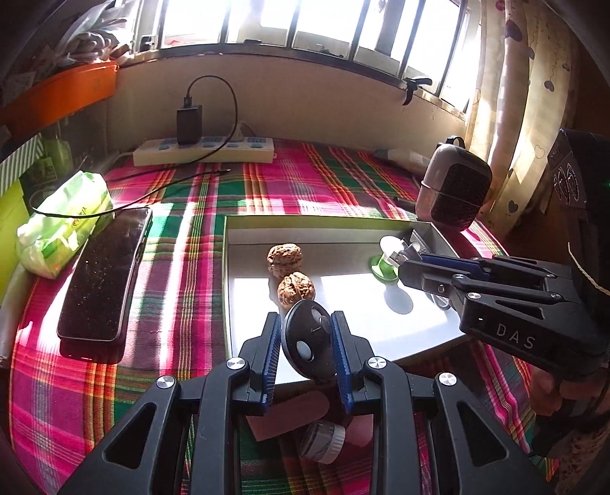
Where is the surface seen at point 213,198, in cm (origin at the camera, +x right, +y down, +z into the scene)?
(-11.4, -7.5, 27.1)

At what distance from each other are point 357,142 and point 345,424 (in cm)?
56.9

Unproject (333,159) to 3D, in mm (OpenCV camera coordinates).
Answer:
(58, -203, 448)

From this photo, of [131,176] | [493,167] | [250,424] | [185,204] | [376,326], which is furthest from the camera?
[493,167]

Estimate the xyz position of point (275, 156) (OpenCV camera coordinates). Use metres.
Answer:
(-0.053, -0.187, 0.398)

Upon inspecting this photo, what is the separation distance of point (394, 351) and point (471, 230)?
1.136 ft

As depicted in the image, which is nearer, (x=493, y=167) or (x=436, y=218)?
(x=436, y=218)

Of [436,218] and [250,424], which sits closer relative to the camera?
[250,424]

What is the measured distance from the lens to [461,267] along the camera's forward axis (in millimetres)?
139

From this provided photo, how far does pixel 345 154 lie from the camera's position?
49.1cm

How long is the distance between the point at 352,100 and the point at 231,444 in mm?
581

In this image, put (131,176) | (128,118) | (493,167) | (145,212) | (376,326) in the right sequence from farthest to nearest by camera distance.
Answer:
(493,167)
(128,118)
(131,176)
(145,212)
(376,326)

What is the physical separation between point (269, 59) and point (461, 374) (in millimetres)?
581

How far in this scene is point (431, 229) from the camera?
26.2 centimetres

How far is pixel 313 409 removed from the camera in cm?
11.1

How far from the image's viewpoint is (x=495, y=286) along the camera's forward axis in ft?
0.303

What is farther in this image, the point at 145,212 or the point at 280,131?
the point at 280,131

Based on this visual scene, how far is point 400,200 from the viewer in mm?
354

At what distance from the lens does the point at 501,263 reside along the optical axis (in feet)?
0.403

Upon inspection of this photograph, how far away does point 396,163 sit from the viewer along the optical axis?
0.481 m

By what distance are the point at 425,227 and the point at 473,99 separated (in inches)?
18.10

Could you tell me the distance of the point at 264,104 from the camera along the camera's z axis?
412 millimetres

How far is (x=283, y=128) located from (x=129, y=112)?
1.166 ft
